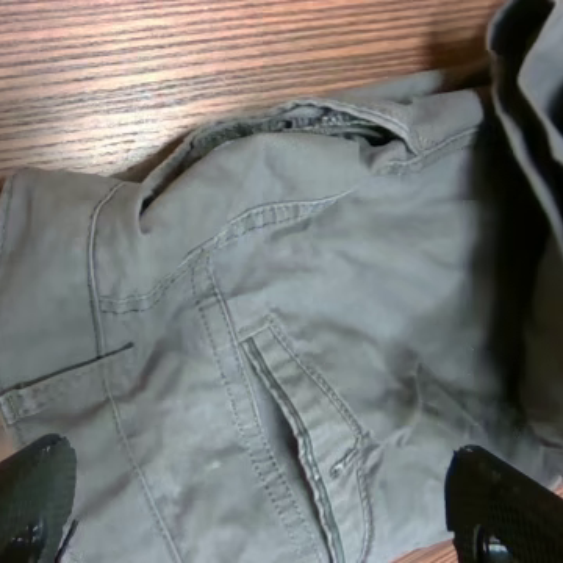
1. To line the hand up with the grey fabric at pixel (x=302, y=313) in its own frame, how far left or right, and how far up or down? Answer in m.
right: 0.02 meters, then down: 0.04 meters
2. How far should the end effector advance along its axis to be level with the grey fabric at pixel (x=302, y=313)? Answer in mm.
127 millimeters
